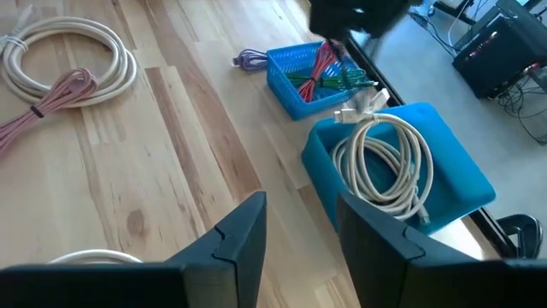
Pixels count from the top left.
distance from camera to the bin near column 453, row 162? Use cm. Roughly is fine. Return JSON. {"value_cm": 45}
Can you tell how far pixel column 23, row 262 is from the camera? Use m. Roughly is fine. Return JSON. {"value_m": 0.25}
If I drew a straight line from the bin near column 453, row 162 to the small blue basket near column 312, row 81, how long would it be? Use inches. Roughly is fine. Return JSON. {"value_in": 10}
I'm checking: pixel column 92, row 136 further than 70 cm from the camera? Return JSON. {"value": false}
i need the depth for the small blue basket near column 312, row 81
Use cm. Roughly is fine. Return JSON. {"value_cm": 45}
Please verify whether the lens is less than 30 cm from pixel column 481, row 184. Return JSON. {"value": false}
